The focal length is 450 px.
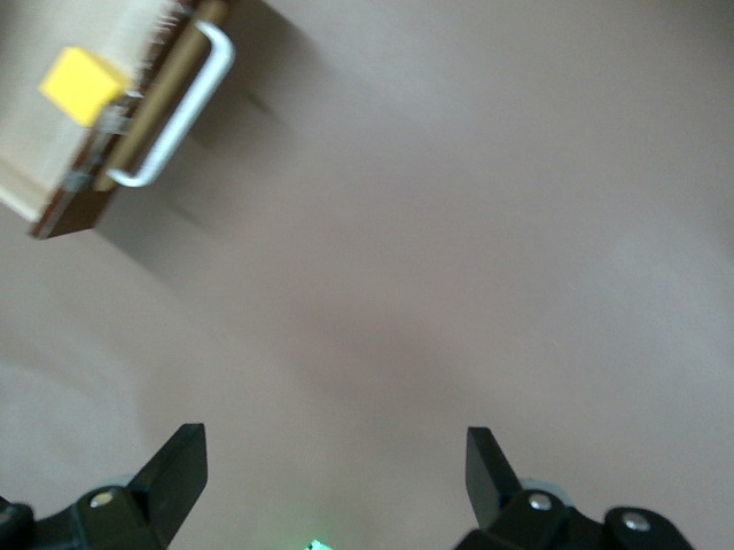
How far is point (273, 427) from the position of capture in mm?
622

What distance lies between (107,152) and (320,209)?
0.777 feet

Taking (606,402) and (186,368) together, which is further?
(186,368)

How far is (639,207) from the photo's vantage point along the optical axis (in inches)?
20.52

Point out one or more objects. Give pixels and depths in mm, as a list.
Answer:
- yellow block (83, 86): 385 mm

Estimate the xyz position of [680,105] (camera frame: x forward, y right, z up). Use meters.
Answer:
(0.495, 0.350, 0.193)

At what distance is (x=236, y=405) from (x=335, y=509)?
21.0cm

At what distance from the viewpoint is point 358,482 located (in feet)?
2.06

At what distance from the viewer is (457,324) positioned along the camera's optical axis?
569 millimetres

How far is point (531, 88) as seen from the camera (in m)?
0.51

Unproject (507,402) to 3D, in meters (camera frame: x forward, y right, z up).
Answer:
(0.585, 0.182, -0.167)

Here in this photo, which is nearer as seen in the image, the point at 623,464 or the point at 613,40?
the point at 613,40

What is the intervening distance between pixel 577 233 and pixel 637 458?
1.046ft

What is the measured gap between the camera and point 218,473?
645mm

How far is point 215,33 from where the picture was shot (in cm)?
38.5

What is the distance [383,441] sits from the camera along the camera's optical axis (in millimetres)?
612

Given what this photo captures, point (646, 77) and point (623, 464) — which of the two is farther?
point (623, 464)

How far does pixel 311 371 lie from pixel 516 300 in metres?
0.28
